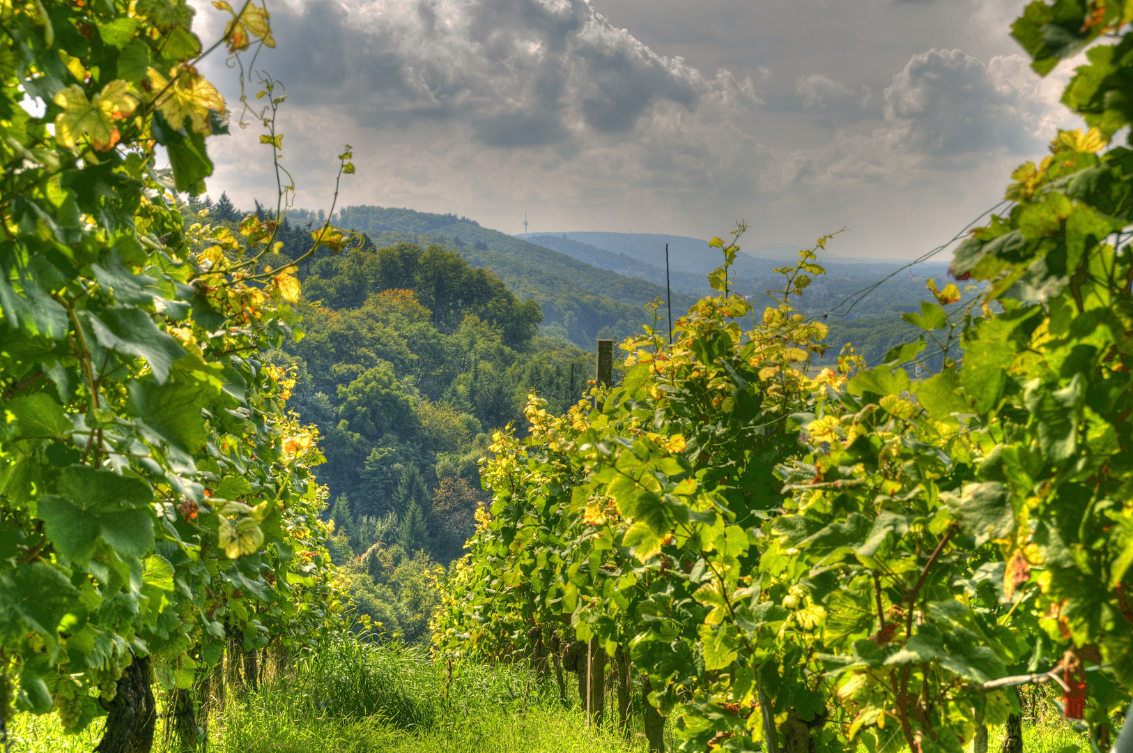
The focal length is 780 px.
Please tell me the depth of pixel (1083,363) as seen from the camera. 103.4cm
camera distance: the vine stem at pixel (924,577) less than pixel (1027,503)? no
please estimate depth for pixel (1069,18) 97.8cm
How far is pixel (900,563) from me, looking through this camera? 131.6cm
